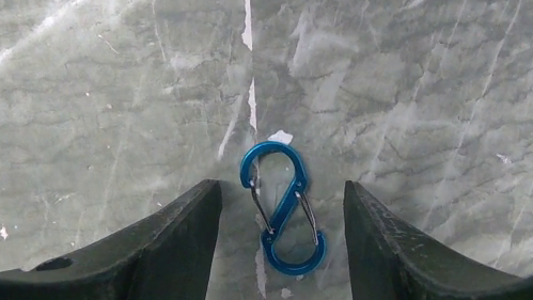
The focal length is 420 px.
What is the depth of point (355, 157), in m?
0.15
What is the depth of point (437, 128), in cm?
15.6
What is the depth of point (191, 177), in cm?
15.2
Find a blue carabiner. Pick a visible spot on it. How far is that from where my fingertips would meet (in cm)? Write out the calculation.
Where the fingertips would meet: pixel (301, 193), depth ≈ 14.9 cm
Blue carabiner: pixel (295, 195), depth ≈ 15.1 cm
Forward = object depth - fingertip depth = 15.1 - 14.9 = 0.2 cm
Right of the fingertips ≈ -0.2 cm
Down from the fingertips ≈ 0.1 cm
Straight-line distance = √(forward² + right² + down²) = √(0.2² + (-0.2)² + 0.1²) = 0.3 cm
